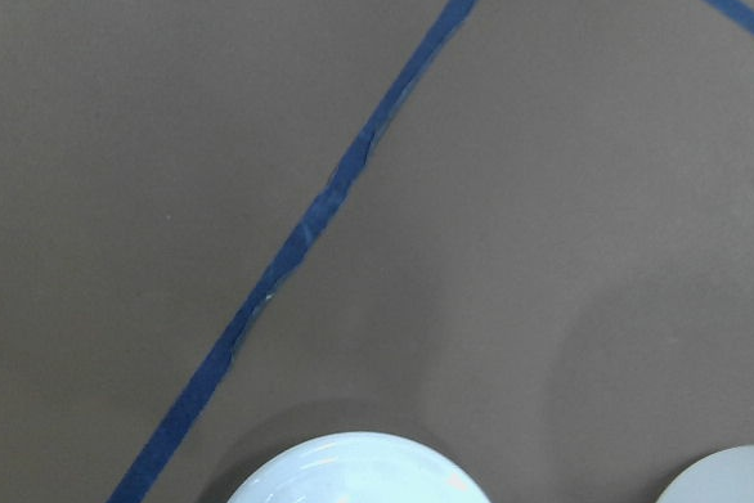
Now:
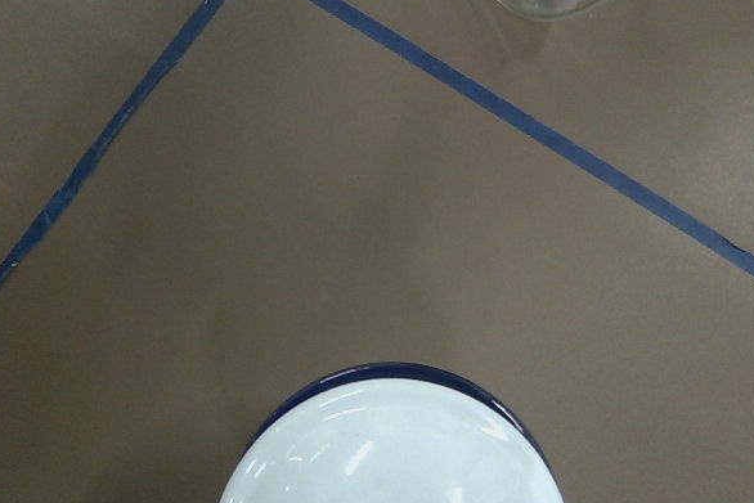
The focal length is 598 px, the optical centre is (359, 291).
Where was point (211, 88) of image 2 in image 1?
[512, 57]
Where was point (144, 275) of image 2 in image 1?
[442, 311]
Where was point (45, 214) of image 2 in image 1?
[304, 227]
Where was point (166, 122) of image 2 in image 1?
[457, 103]
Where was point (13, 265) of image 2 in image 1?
[266, 298]
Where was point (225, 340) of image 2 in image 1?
[551, 396]
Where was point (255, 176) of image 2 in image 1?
[575, 179]
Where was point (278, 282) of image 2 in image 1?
[612, 319]
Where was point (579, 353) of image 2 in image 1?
out of view
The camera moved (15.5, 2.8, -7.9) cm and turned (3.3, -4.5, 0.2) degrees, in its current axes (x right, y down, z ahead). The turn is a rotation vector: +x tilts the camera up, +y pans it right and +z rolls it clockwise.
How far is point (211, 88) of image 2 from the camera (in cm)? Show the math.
Match in image 1: (512, 57)
Lens distortion: small
Without the rotation = (512, 57) rotated by (-3.3, 4.5, -0.2) degrees = (559, 90)
Parallax in x = 559 - 211 = 348 px
Pixels from centre = 559 - 359 = 200 px
Depth = (focal length · move right - pixels from centre · move ahead) / parallax = (598 · 15.5 - 200 · (-7.9)) / 348 = (9269 - (-1580)) / 348 = 10849 / 348 = 31.2 cm
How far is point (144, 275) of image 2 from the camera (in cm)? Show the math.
Match in image 1: (442, 311)
Lens distortion: small
Without the rotation = (442, 311) rotated by (-3.3, 4.5, -0.2) degrees = (491, 346)
Parallax in x = 491 - 144 = 347 px
Pixels from centre = 491 - 359 = 132 px
Depth = (focal length · move right - pixels from centre · move ahead) / parallax = (598 · 15.5 - 132 · (-7.9)) / 347 = (9269 - (-1042.8)) / 347 = 10311.8 / 347 = 29.7 cm
